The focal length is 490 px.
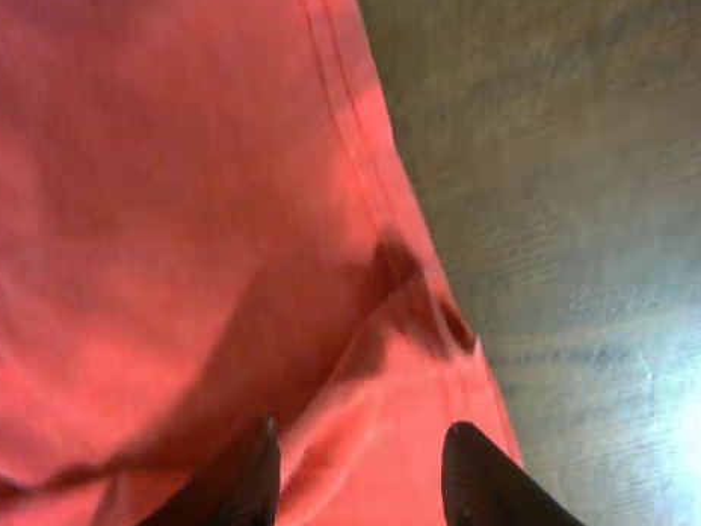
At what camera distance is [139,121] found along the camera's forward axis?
163 mm

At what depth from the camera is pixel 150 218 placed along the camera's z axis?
0.17 meters

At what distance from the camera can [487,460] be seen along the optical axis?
0.07 m

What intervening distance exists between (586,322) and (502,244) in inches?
1.40

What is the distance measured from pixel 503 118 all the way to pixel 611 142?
3.1cm

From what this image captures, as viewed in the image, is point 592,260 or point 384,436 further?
point 384,436

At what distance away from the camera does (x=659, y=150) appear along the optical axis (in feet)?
0.45

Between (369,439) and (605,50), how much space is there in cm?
14.0

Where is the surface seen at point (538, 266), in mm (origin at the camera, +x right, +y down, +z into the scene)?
(57, 1, 148)

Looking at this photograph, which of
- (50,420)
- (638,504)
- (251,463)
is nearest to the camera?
(251,463)

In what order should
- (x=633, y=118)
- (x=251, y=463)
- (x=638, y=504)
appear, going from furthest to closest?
(x=638, y=504) > (x=633, y=118) > (x=251, y=463)

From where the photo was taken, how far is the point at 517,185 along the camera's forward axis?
145 mm

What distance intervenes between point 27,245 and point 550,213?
0.595ft

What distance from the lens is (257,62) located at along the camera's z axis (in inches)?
5.99

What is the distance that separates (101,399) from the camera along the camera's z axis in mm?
187

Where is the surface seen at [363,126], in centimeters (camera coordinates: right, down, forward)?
(0.4, -4.2, 15.0)

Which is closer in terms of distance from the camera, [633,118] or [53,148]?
[633,118]

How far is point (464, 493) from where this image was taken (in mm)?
77

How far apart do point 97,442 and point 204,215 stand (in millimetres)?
102

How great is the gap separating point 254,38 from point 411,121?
0.06 m

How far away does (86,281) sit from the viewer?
0.18 metres

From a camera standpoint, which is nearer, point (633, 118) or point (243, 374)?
point (633, 118)

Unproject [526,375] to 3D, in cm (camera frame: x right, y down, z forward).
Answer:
(5.6, 3.6, 15.5)
